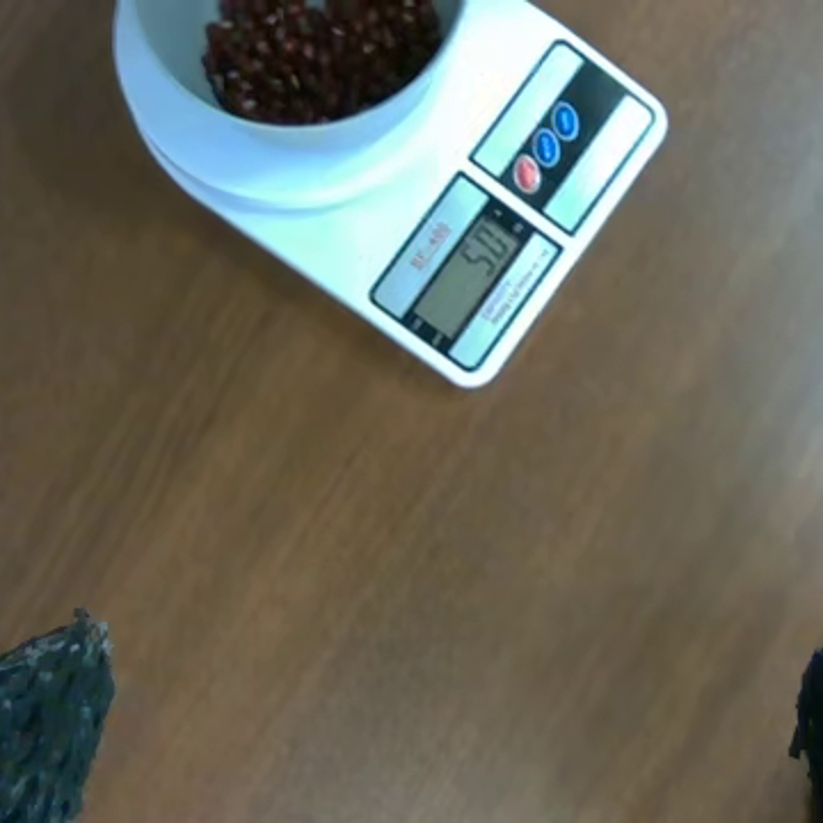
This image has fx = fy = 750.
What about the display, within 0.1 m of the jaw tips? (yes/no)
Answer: no
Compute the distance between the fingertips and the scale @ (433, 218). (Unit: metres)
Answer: 0.248 m
